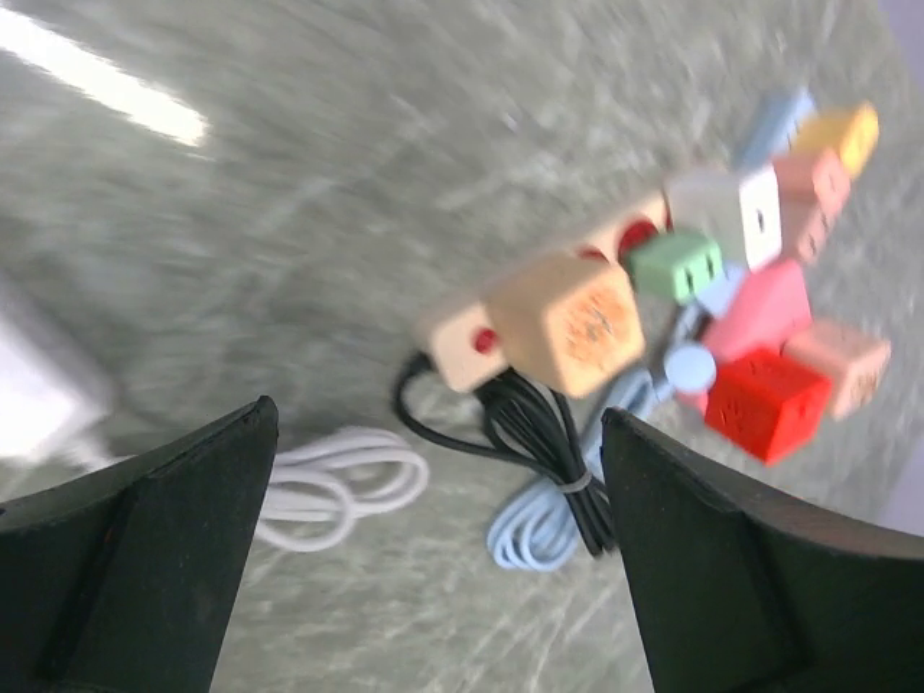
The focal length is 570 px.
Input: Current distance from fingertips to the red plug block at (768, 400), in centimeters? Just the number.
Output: 33.1
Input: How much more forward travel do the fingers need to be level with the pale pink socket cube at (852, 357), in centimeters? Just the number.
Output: 19.0
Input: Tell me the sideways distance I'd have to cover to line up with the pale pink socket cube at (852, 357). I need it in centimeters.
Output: right 30.2
